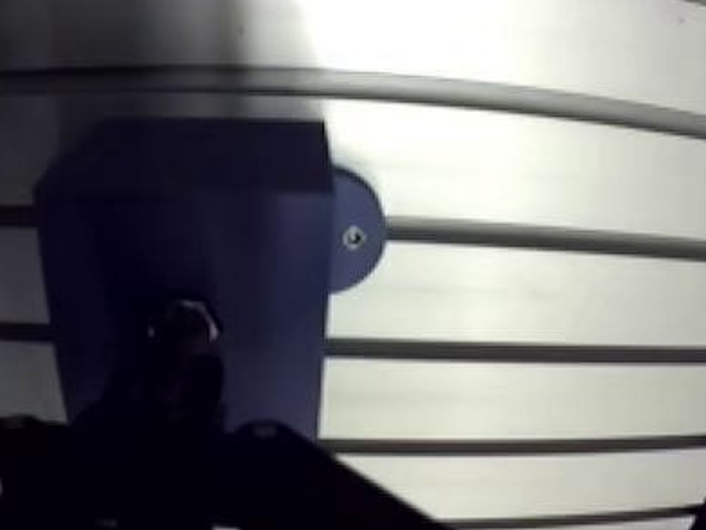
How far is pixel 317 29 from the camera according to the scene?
20.9 centimetres

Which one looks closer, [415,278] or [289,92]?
[289,92]

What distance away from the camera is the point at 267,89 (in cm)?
22.0

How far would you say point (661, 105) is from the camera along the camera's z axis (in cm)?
22.6

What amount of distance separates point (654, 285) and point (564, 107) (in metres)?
0.083

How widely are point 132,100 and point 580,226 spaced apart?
0.537 ft

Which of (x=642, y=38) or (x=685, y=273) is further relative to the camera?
(x=685, y=273)

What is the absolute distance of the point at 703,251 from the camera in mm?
261

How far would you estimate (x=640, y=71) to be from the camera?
8.68 inches

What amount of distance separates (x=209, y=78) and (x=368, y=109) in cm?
5.3

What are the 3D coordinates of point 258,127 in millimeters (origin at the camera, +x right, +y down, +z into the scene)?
(-29, -43, 209)

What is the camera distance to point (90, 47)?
0.205 m

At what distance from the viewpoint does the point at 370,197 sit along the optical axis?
22.7cm

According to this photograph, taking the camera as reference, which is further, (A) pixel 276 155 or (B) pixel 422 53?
(B) pixel 422 53

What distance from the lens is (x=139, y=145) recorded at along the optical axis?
190 millimetres

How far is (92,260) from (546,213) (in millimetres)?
157

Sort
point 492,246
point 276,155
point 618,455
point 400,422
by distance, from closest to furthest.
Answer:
1. point 276,155
2. point 492,246
3. point 400,422
4. point 618,455

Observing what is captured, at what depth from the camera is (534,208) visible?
0.791 feet

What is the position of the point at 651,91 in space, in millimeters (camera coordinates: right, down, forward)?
(106, -62, 224)

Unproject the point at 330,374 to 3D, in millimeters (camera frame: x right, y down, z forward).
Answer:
(-9, 42, 267)

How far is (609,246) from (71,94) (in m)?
0.204

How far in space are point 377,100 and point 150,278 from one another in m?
0.098

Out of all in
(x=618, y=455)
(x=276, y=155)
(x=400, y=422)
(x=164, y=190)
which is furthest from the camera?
(x=618, y=455)
